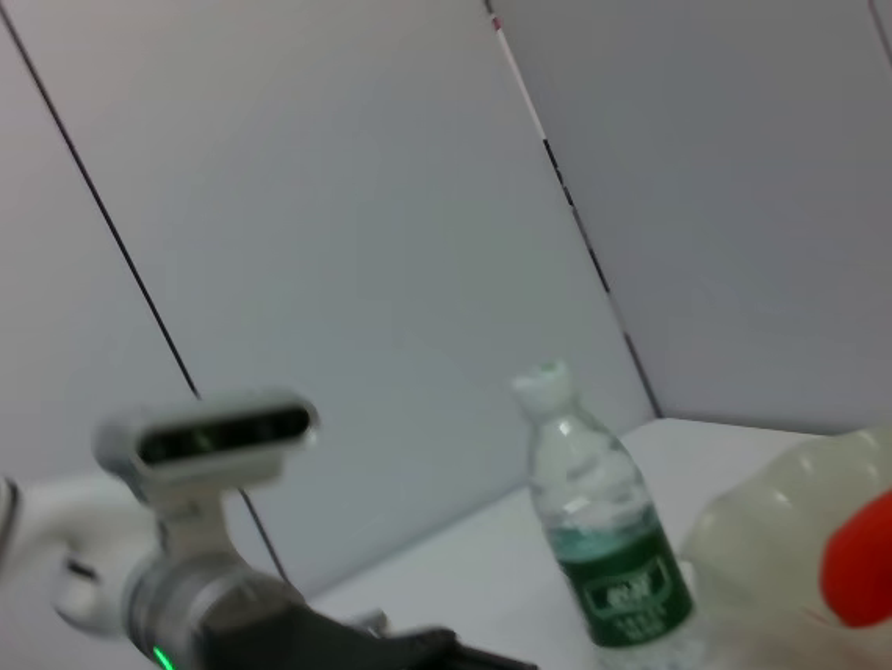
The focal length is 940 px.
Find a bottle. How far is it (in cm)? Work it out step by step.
Pixel: (590, 497)
Opposite edges: (551, 548), (654, 506)
Size in pixels = sqrt((654 - 551)^2 + (548 - 506)^2) = 111 px
Actual size ≈ 5.7 cm
Distance from the camera = focal length * actual size / size in pixels = 940 * 5.7 / 111 = 48.3 cm
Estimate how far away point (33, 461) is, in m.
0.796
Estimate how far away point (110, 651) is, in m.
0.818
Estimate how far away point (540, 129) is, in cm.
90.2
